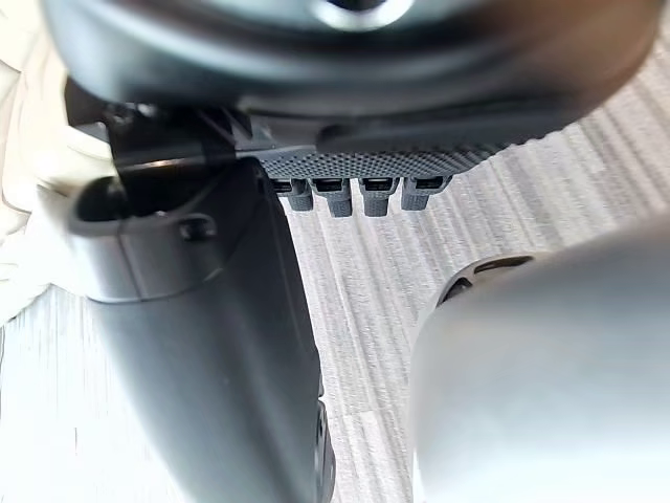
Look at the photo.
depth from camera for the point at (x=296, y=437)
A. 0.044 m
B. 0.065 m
B.
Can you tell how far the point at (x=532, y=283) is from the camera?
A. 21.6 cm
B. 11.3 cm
B.
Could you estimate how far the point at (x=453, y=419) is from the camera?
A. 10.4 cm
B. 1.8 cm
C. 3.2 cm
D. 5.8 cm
A.
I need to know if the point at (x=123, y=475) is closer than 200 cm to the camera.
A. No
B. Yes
B.
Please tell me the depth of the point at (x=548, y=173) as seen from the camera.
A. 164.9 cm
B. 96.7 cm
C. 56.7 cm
C.
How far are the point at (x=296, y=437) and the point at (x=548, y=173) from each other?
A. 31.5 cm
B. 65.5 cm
B.
